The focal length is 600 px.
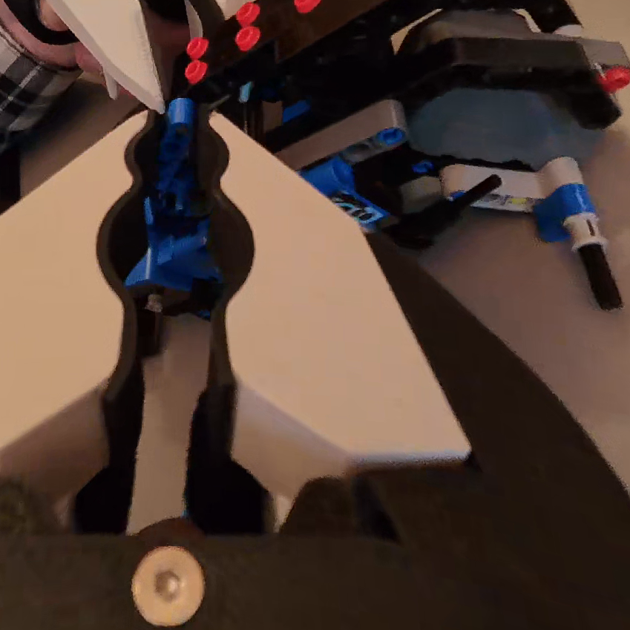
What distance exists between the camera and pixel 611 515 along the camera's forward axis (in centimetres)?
7.3

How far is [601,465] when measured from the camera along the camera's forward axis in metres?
0.077

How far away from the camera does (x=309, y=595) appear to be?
57 millimetres

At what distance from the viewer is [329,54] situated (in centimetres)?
11.8

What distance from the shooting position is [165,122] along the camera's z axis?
0.432 ft

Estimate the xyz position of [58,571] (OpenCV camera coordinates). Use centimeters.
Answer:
(-2.2, 2.1, 5.3)

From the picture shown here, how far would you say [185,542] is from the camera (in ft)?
0.188

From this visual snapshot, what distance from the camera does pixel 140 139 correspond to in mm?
108

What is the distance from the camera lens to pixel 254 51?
0.398 ft

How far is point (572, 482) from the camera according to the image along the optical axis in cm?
7.5
